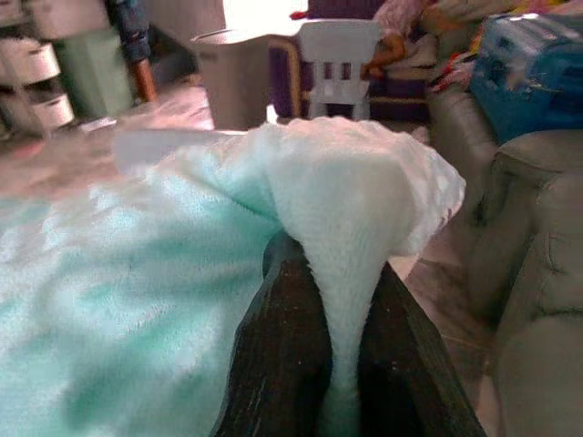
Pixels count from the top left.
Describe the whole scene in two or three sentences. A pale mint-green cloth fills much of the foreground, with part of it bunched up at dark gripper fingers. Behind it is a cluttered indoor room with a light-colored plastic chair, a grey bin and a sofa along the right side. A blue box and piles of fabric sit on the furniture in the background.
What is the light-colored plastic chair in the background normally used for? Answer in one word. Sitting
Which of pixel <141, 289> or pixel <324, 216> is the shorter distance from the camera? Pixel <324, 216> is nearer.
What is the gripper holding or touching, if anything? The gripper is holding a soft, pale mint-green cloth.
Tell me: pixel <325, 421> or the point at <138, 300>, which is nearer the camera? Pixel <325, 421>, by the look of it.
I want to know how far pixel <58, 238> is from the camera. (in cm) 12 cm from the camera.
